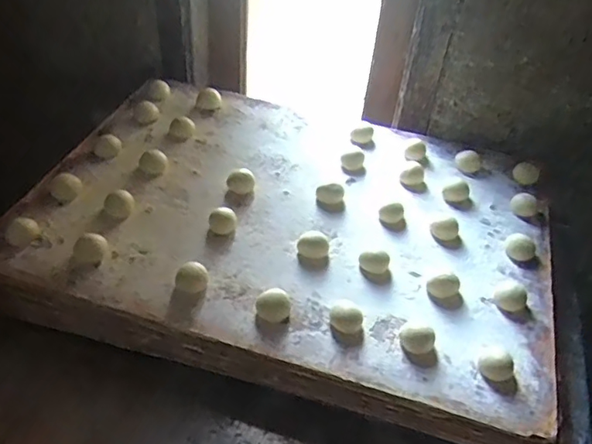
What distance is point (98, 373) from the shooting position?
0.554 m

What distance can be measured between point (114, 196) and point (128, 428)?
0.875 ft

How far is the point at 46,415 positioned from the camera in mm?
516

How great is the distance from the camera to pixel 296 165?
2.418 feet

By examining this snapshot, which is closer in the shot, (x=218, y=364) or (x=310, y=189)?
(x=218, y=364)

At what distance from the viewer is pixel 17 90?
1.147 m

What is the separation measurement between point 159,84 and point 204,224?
321mm

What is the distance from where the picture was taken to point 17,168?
4.144 feet

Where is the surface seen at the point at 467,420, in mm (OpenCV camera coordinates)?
(151, 175, 483)

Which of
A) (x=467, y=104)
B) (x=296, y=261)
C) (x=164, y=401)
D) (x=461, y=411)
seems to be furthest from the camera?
(x=467, y=104)

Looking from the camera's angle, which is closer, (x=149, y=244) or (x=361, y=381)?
(x=361, y=381)

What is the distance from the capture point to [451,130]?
2.717 ft

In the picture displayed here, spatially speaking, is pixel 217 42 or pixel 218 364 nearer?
pixel 218 364

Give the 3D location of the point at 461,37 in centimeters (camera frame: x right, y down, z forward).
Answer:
(22.5, -25.1, 74.5)

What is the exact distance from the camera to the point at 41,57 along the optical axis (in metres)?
1.082

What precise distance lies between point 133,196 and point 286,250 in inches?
7.98

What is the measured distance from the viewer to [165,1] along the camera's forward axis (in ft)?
2.905

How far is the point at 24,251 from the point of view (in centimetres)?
59.4

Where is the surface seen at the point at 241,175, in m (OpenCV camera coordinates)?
(-0.069, -0.058, 0.686)

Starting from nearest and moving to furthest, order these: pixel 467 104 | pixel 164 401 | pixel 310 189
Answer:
1. pixel 164 401
2. pixel 310 189
3. pixel 467 104

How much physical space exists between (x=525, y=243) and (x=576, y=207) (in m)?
0.252

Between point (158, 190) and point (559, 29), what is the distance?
0.557 metres

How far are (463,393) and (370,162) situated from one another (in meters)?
0.343
